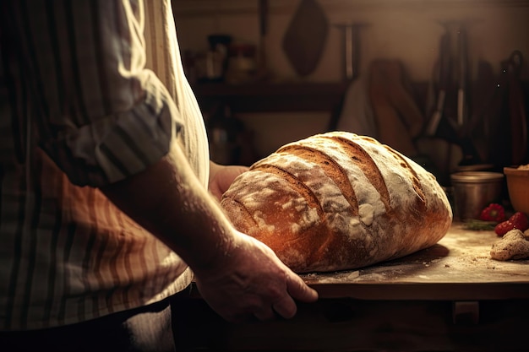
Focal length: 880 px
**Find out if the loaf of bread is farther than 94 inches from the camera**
no

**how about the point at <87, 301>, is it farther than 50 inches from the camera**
no

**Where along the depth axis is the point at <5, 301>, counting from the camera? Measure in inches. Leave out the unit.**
35.1

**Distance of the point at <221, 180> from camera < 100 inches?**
yes

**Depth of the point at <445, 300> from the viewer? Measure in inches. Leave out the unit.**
47.1

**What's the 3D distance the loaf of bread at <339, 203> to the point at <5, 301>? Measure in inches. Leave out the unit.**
20.6

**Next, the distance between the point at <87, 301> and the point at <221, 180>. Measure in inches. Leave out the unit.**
21.8

